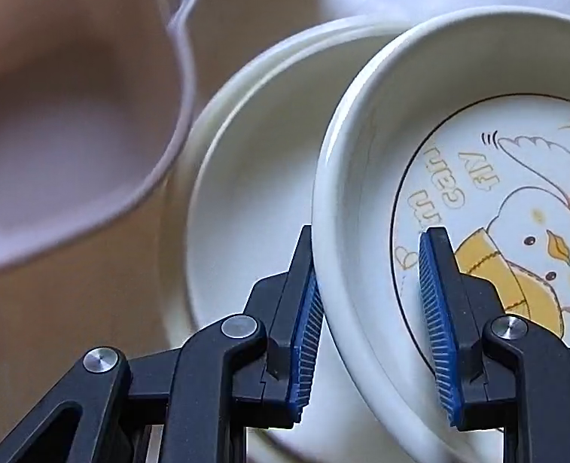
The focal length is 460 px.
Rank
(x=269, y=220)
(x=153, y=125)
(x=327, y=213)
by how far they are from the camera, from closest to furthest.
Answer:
1. (x=327, y=213)
2. (x=269, y=220)
3. (x=153, y=125)

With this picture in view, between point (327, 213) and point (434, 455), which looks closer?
point (434, 455)

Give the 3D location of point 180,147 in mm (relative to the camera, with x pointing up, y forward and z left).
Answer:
(24, 134, 31)

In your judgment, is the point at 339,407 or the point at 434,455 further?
the point at 339,407

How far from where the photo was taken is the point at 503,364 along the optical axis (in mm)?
74

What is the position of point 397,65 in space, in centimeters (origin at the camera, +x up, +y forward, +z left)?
(4.7, 12.2, -3.2)

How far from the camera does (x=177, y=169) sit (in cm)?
15.9

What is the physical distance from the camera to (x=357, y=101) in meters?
0.117

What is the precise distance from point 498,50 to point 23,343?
222 millimetres

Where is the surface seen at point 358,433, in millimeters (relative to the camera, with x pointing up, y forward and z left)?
(-62, 130, -19)

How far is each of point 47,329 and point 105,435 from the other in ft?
0.446

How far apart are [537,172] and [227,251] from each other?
10.8 centimetres

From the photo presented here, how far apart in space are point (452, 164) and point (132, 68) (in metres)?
0.148

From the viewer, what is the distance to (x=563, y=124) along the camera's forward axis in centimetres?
14.4

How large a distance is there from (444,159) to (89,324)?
0.153 metres

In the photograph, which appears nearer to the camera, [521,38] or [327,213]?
[327,213]

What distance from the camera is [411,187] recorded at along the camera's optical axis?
13.6 cm

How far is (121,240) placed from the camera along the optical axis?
0.188 metres

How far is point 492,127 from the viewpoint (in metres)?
0.142

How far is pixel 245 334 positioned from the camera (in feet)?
0.278

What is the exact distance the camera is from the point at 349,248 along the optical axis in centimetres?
11.5

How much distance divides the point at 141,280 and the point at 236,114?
8.0 cm

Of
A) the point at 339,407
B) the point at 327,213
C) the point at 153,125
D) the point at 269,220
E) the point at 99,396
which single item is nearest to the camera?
the point at 99,396
